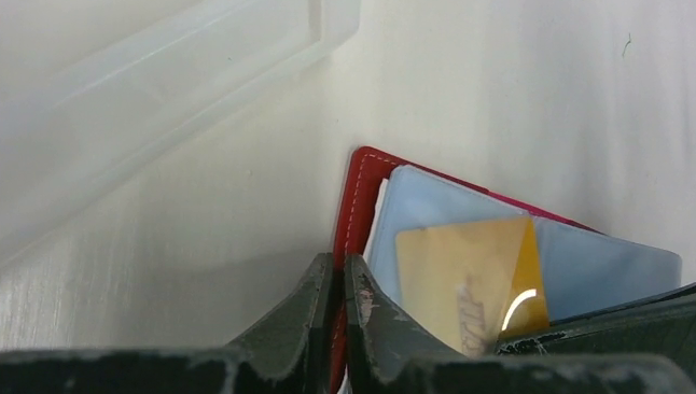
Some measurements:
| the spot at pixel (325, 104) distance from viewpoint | 6.2 inches |
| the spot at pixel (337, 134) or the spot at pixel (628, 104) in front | The spot at pixel (337, 134) |
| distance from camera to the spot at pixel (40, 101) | 3.1 inches |
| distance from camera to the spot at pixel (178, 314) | 5.0 inches |
